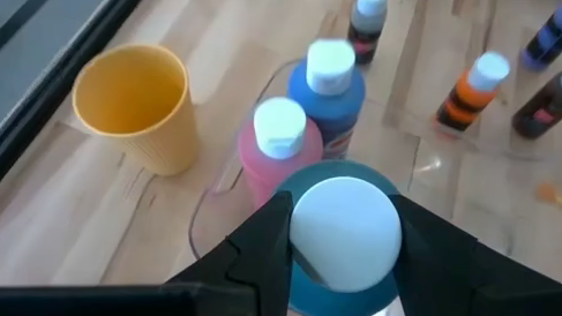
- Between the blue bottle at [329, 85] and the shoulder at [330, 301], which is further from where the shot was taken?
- The blue bottle.
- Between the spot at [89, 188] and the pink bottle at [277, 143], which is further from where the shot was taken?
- The spot at [89, 188].
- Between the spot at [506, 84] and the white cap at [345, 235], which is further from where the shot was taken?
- The spot at [506, 84].
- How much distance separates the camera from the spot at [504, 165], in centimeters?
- 35.8 cm.
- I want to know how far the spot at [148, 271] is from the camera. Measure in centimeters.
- 32.5 cm.
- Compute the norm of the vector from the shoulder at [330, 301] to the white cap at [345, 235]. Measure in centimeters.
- 2.4 cm.
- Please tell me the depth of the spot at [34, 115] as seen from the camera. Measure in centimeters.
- 37.0 cm.
